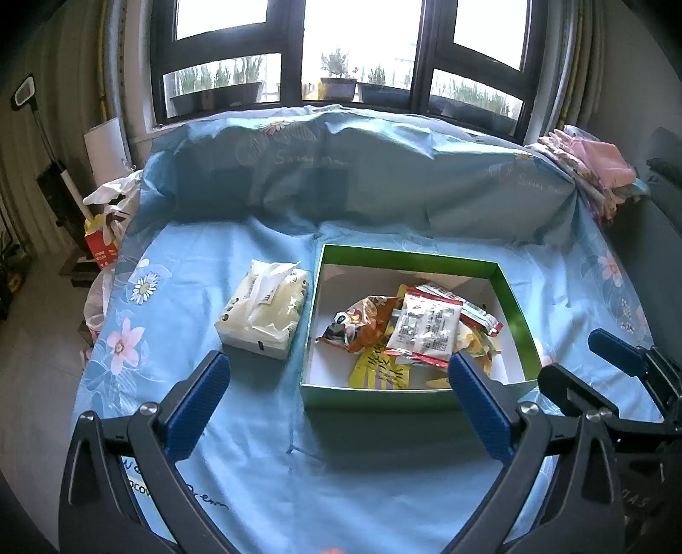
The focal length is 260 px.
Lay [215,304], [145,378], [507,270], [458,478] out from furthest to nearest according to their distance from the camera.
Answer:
[507,270] → [215,304] → [145,378] → [458,478]

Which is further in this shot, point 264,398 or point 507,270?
point 507,270

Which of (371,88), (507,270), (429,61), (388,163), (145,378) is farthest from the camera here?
(371,88)

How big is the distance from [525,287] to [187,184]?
2.481 ft

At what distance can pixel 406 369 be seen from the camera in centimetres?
28.7

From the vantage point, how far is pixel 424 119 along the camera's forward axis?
573 mm

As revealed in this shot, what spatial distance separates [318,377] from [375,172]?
0.410 meters

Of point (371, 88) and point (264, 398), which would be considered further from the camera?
point (371, 88)

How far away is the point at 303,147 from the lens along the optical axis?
0.481m

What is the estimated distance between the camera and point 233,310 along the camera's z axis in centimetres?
28.2

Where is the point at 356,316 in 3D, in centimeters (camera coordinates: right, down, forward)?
(1.7, 4.4, 30.2)

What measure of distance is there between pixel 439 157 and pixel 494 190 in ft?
0.537

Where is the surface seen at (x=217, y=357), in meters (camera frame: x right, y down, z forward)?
(-0.054, 0.034, 0.101)

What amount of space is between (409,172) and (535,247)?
0.350 meters

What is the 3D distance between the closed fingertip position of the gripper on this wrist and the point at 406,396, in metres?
0.129

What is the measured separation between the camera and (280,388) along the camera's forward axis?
10.73 inches

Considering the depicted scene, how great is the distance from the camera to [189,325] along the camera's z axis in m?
0.314

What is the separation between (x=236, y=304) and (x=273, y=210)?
0.267 m

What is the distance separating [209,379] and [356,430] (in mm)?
207

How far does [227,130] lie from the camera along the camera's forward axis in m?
0.468

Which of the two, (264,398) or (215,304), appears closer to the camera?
(264,398)

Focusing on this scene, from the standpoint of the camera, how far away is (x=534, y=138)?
98.7 cm

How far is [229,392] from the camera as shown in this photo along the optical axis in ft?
0.851

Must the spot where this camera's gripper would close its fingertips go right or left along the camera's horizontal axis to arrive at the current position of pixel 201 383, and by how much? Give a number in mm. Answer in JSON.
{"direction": "left", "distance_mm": 53}

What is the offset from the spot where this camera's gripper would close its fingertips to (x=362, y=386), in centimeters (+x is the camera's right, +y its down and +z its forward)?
(2.3, 8.7, 14.9)

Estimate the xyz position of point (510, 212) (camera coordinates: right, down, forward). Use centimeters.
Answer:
(41.0, -16.3, 52.9)

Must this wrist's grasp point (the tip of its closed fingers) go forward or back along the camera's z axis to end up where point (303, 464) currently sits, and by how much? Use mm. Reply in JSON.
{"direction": "forward", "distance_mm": 82}
